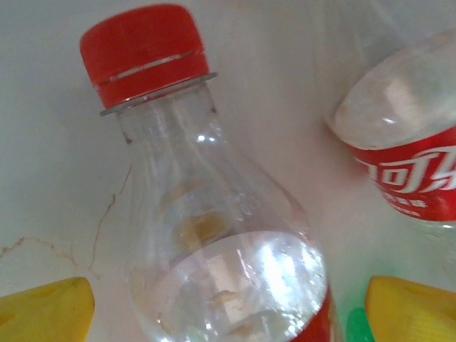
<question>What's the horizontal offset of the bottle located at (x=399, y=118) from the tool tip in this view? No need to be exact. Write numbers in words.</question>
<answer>Right by five centimetres</answer>
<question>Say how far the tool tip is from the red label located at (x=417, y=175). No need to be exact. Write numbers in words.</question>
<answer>Seven centimetres</answer>
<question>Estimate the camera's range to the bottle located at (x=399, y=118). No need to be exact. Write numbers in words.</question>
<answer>Nine centimetres</answer>
